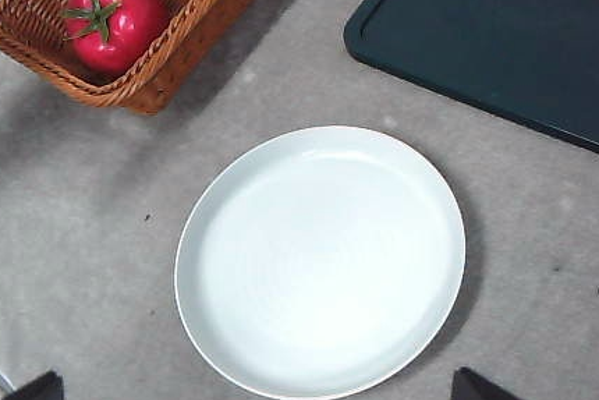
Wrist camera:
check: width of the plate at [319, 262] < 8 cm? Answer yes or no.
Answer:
no
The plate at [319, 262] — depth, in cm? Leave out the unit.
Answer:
40.2
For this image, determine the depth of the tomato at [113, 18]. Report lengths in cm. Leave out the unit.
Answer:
48.8
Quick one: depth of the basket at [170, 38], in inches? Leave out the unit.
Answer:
17.7
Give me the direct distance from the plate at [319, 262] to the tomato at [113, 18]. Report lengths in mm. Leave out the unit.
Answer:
255
